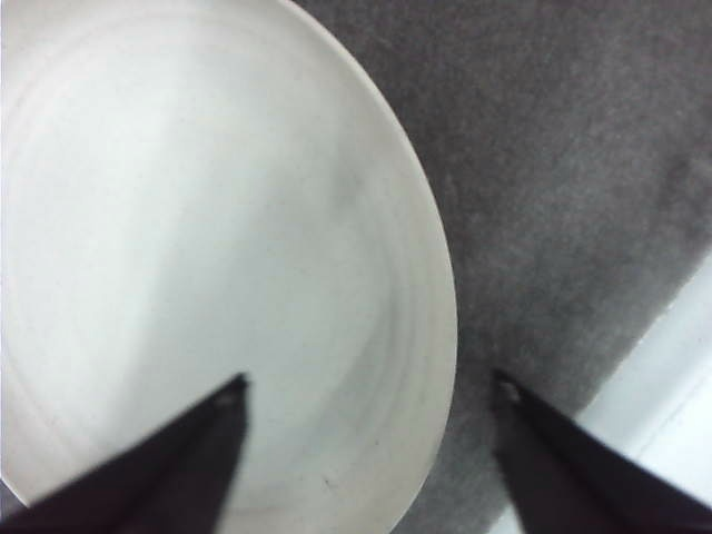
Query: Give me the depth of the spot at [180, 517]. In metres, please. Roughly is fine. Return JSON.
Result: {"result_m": 0.08}
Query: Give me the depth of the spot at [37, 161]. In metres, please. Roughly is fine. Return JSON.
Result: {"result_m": 0.18}
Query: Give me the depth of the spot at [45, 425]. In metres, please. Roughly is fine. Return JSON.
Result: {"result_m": 0.20}
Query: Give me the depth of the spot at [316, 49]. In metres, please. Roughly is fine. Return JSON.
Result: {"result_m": 0.13}
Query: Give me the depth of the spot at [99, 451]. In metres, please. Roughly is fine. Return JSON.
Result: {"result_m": 0.20}
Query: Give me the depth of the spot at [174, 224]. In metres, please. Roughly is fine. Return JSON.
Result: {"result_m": 0.17}
